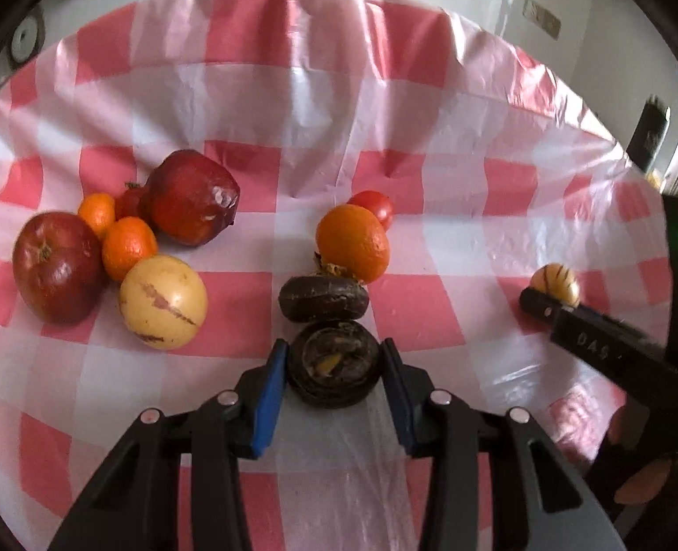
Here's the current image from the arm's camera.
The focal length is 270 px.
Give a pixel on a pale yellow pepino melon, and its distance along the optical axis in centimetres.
(163, 302), 9.2 cm
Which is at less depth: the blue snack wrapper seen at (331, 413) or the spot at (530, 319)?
I don't see the blue snack wrapper anywhere in the frame.
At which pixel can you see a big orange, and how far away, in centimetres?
(353, 243), 13.6 cm
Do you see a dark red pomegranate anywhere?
yes
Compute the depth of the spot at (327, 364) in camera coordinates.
The camera is 10.4 cm from the spot at (327, 364).
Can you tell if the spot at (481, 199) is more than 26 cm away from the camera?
no
